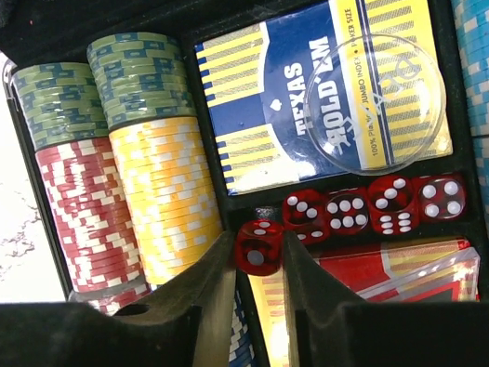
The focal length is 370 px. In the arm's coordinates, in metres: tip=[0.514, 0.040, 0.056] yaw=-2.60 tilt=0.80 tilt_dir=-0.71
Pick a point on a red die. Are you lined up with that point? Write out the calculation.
Red die: pixel (258, 246)
Spot straight below the gripper: (259, 240)
Gap right in the picture ≈ 0.003 m
Gap up in the picture ≈ -0.001 m
Picture right, in the arm's axes = (cos(yaw), sin(yaw)) = (cos(-2.60), sin(-2.60)) = (-0.857, -0.516)
Picture up, in the arm's axes = (-sin(yaw), cos(yaw)) = (0.516, -0.857)
Move = gap right · picture right + gap up · picture up = 0.003 · (-0.857, -0.516) + (-0.001) · (0.516, -0.857) = (-0.003, -0.001) m
Goal = tip + move = (0.514, 0.040) + (-0.003, -0.001) = (0.511, 0.039) m
Length of the move = √((-0.003)² + (-0.001)²) = 0.003 m
Lined up (within 0.02 m)? 0.003 < 0.02, so yes
